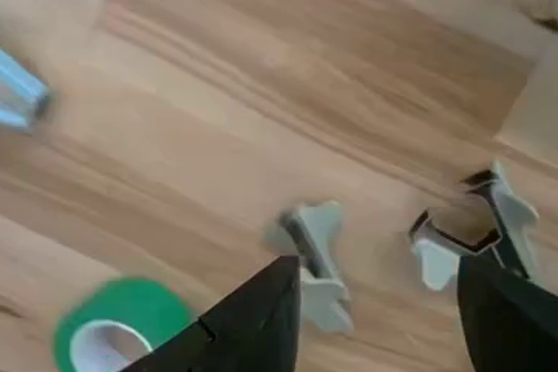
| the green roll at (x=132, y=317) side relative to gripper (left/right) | left |
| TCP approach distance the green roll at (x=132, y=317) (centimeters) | 9.6 |
